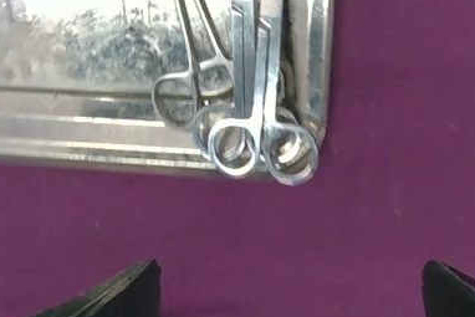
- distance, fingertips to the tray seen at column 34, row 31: 19.0 centimetres
